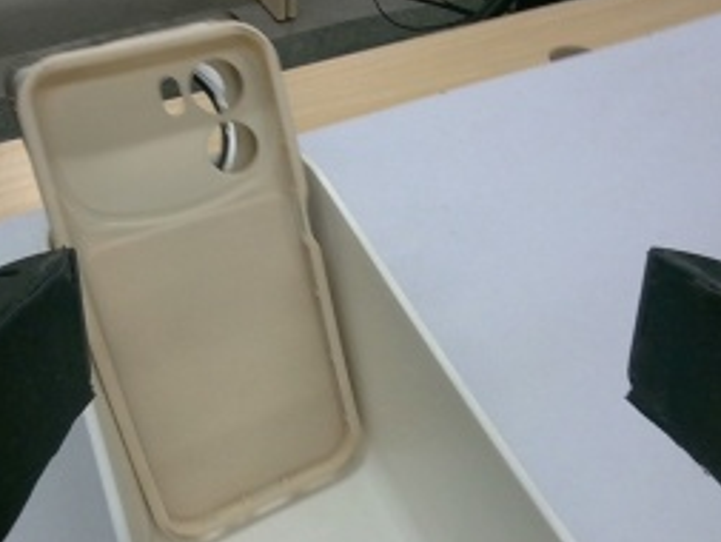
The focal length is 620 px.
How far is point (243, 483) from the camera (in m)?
0.231
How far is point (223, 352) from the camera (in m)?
0.224
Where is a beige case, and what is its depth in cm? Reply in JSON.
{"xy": [152, 112], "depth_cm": 20.4}
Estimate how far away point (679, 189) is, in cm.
37.0
